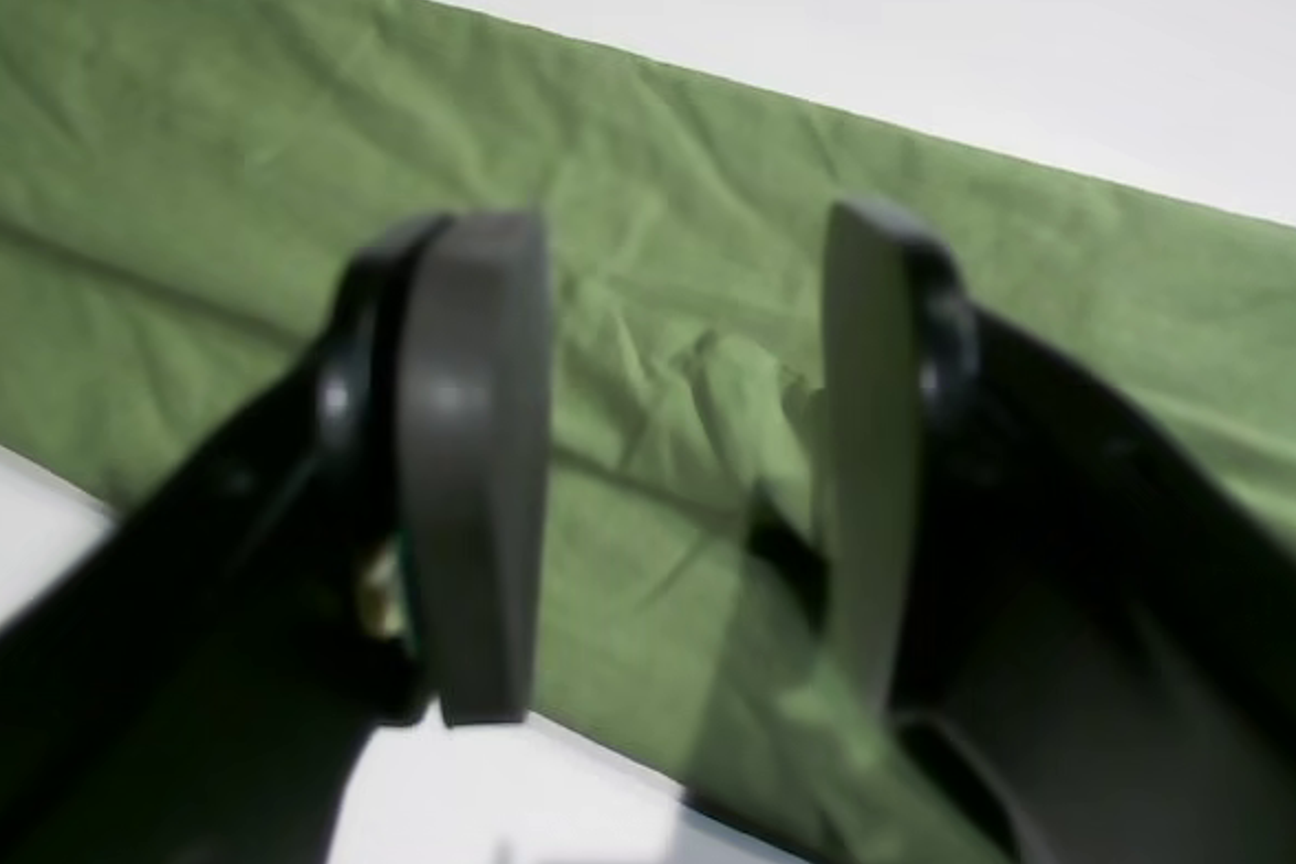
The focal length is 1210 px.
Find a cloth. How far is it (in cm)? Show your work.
Position in the image: (16, 133)
Edge pixels: (626, 755), (790, 99)
Size in the image = √((790 − 626)² + (755 − 99)²) = 676 px
Actual size ≈ 18.8 cm
Distance from the camera = focal length × actual size / size in the image = 1210 × 18.8 / 676 = 33.7 cm
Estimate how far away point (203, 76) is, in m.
0.364
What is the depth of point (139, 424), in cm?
32.0
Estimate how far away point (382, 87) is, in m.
0.362
